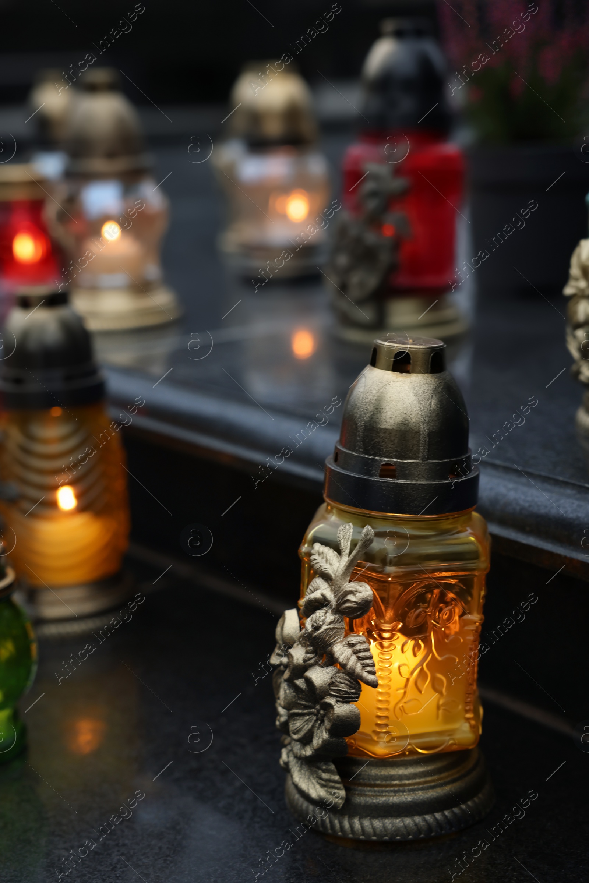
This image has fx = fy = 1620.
what is distance of the blurred background lantern near (399,196) to the camera
Give it in centimetres. Leave out the unit.
=> 117.4
Would the ribbed metal base near (403,797) be more than 40 cm from the camera in this shot?
=> yes
Give the depth of the lantern glass body near (416,627) relative to the camera. Give it in centimetres. Leave out the unit.
=> 77.0
At what distance from the camera does the amber glass grave lantern near (390,613) appear? Give it in centimetres. Leave out the unit.
=> 76.2
distance from camera to the metal leaf ornament near (323,669)? Give it in centimetres. Leave out the unit.
=> 75.6
